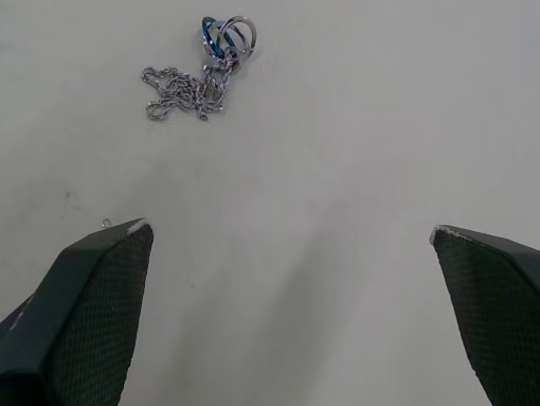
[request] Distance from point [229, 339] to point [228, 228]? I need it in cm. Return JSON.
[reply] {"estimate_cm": 3.9}
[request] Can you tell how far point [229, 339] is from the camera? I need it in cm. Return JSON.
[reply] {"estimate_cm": 14.0}
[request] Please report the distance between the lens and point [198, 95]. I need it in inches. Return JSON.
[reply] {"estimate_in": 6.5}
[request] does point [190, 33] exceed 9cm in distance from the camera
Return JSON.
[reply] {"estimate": true}
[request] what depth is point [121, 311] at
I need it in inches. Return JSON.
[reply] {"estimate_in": 3.1}
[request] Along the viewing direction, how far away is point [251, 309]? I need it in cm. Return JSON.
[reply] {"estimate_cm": 14.6}
